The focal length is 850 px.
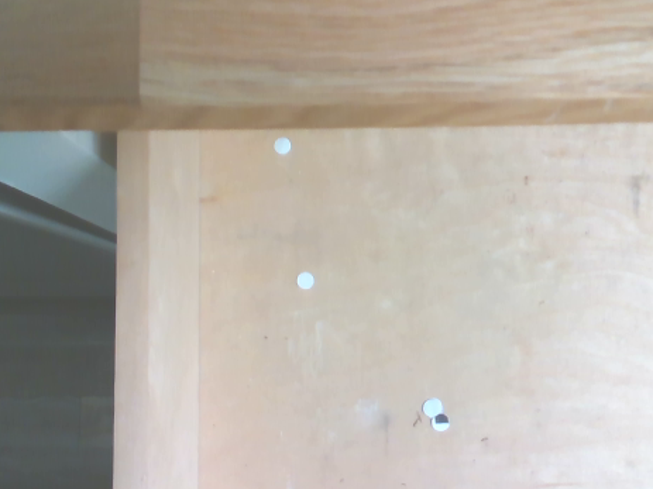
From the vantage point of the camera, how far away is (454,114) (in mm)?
216

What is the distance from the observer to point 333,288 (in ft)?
1.310

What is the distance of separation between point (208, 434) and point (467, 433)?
0.120 meters

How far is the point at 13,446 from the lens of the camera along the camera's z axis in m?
1.230

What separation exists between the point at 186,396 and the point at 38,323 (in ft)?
3.073

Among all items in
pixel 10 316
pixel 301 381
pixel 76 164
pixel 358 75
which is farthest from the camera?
pixel 10 316

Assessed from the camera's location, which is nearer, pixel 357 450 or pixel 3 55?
pixel 3 55

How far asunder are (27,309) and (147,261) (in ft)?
3.266

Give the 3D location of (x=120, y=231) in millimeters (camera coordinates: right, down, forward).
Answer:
(-74, -4, 314)

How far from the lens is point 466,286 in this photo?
0.396 metres

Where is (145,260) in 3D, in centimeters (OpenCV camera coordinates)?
(-6.6, 0.6, 31.5)

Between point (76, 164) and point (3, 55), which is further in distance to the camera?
point (76, 164)

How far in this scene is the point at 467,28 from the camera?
211 mm

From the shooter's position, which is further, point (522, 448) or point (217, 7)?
point (522, 448)

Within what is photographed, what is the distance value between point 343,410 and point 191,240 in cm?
10.5

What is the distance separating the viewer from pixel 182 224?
0.373 m

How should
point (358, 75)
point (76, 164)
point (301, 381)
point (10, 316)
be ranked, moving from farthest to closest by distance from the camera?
point (10, 316), point (301, 381), point (76, 164), point (358, 75)

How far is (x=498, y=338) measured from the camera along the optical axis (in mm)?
393

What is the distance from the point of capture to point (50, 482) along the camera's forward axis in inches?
48.12

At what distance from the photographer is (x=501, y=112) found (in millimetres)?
215

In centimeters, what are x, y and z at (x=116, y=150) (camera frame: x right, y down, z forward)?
(-7.9, -3.5, 32.8)

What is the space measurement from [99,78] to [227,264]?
19.4cm

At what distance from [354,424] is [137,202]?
0.489ft
